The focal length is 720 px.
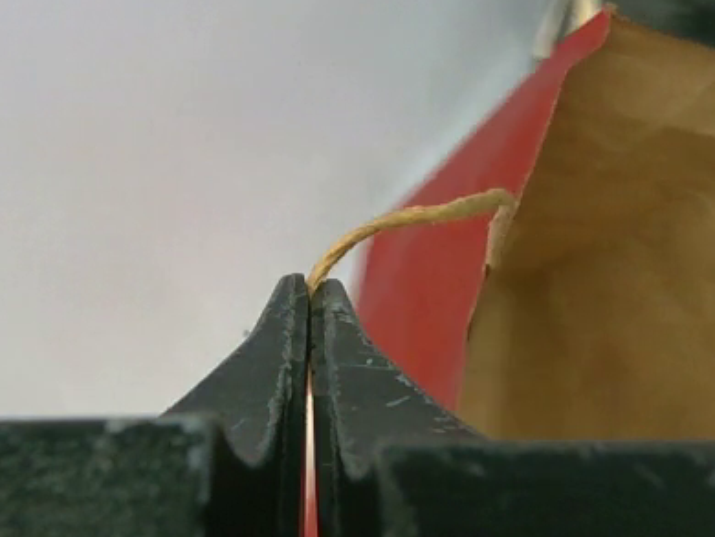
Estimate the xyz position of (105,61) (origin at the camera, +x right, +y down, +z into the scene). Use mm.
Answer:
(-155, -127, 420)

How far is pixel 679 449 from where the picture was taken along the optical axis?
0.035 metres

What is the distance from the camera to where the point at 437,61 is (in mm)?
575

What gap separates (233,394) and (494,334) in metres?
0.272

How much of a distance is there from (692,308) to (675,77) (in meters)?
0.106

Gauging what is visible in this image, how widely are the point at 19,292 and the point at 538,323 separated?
12.66 inches

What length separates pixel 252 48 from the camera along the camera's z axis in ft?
1.556

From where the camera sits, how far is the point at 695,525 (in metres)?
0.033

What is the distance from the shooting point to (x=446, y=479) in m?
0.034

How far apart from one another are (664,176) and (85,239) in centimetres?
34.7

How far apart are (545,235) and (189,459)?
320 mm

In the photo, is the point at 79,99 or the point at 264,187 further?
the point at 264,187

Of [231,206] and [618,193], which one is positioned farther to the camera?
[231,206]

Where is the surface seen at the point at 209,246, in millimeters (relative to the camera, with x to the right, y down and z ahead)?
(-109, -16, 522)

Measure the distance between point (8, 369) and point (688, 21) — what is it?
0.450m

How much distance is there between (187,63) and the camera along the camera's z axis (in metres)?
0.452

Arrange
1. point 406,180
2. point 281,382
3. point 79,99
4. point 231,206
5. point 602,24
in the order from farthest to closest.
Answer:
1. point 406,180
2. point 231,206
3. point 79,99
4. point 602,24
5. point 281,382

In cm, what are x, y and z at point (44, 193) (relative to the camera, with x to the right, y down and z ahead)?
(-19.6, -4.7, 43.4)

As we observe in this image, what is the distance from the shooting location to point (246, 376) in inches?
3.72

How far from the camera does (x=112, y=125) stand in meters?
0.441

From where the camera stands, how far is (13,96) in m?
0.398

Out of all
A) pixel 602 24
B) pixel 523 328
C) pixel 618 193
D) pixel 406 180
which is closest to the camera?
pixel 602 24

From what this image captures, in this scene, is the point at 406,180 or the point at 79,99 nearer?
the point at 79,99
